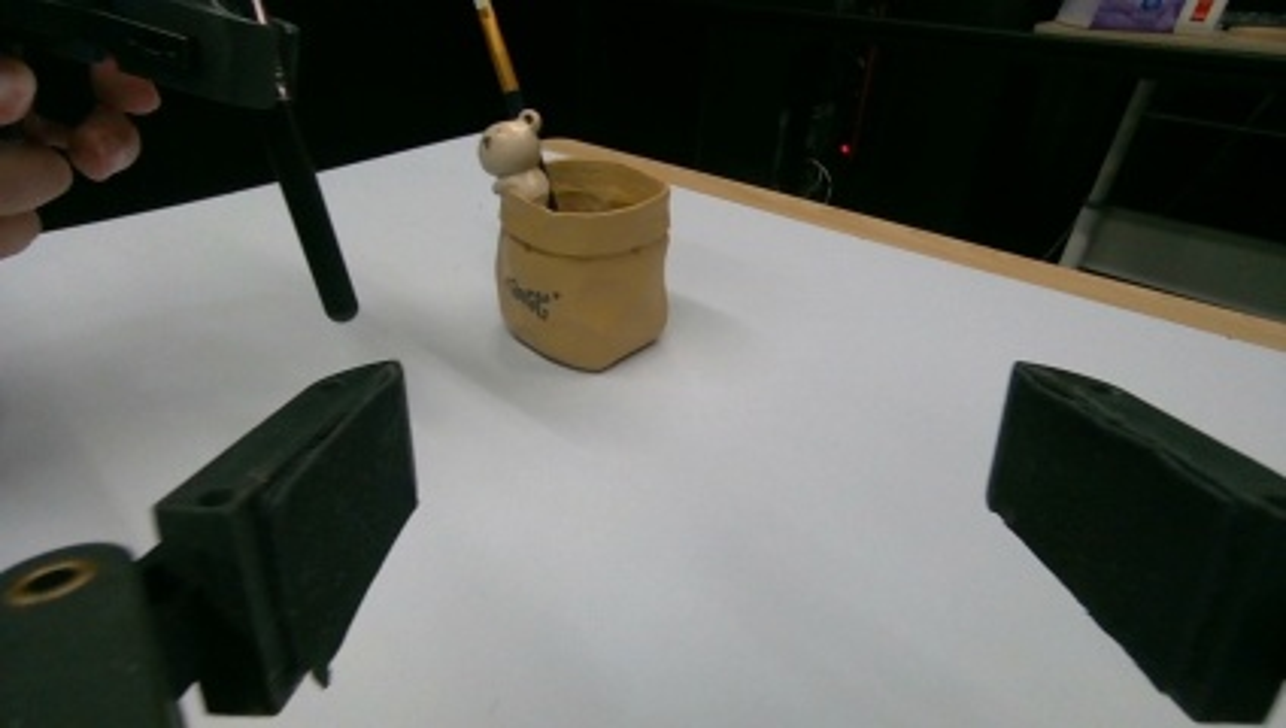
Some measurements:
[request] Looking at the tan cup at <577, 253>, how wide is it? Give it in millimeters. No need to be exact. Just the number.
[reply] 77
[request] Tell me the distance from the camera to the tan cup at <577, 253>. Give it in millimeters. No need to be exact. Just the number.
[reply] 272
